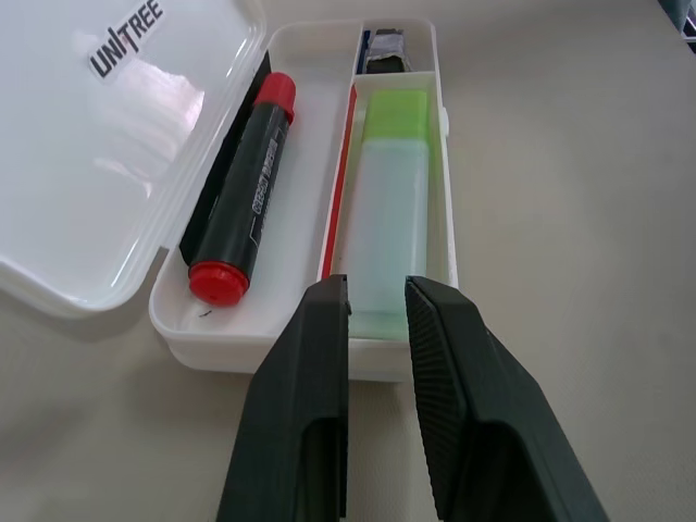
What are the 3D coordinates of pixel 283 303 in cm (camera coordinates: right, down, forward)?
(-2.0, 1.3, 13.5)

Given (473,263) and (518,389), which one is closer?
(518,389)

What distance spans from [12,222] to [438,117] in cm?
13.7

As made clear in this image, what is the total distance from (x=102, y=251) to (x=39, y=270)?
0.018 meters

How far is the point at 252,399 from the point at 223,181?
0.106m

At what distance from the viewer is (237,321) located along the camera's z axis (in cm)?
13.2

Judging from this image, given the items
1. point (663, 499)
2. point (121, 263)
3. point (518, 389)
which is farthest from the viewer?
point (121, 263)

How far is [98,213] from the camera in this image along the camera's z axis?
119mm

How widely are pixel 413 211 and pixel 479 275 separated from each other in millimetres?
31

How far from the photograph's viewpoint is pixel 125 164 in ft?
0.429

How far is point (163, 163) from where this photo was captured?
0.475 ft

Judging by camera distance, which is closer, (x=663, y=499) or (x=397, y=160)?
(x=663, y=499)

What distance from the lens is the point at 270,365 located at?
68 mm

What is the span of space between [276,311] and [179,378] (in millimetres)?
34

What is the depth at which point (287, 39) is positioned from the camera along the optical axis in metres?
0.224

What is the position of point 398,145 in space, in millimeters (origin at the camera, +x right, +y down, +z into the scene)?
(17, -40, 147)

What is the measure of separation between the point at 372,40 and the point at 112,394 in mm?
193

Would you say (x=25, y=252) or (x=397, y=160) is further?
(x=397, y=160)

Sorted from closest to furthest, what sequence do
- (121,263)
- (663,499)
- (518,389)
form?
(518,389)
(663,499)
(121,263)

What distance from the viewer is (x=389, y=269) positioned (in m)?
0.119

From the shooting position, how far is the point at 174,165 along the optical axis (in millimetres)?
148

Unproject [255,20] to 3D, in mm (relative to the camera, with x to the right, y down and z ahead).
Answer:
(-47, -124, 217)

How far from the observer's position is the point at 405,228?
0.126m
